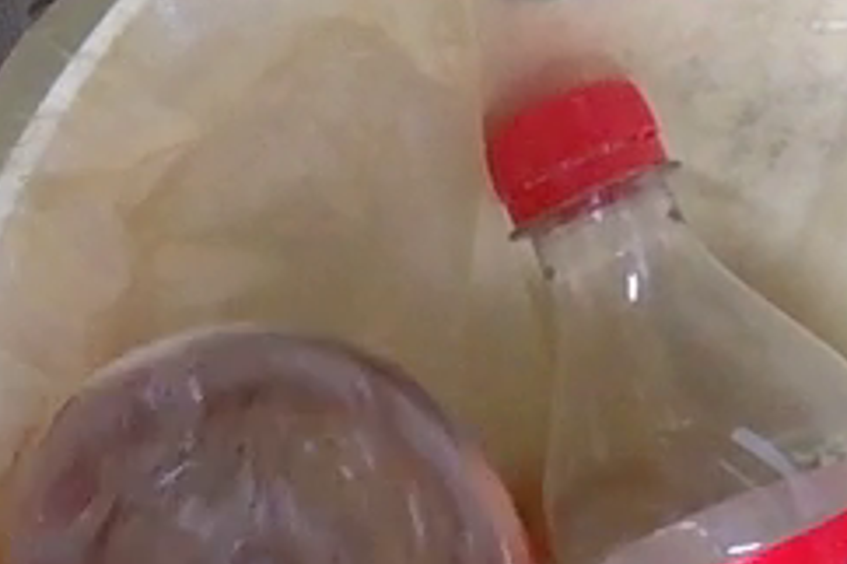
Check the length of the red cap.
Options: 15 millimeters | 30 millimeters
30 millimeters
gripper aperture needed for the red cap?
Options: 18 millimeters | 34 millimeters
18 millimeters
